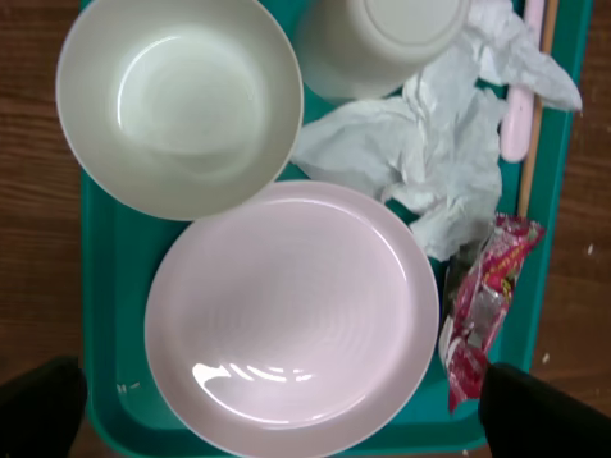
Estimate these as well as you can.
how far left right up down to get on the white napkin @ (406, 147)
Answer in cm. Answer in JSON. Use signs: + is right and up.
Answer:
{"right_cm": 7.5, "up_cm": 0.6}
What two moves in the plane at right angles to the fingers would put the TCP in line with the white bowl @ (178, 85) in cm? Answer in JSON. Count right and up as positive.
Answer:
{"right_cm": -6.1, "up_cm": 4.2}
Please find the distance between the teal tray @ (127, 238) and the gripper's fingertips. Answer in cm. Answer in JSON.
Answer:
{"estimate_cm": 19.1}
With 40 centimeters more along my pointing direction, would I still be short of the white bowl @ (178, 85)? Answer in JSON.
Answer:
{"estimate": false}
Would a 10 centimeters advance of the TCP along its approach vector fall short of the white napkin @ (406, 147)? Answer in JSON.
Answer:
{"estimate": true}
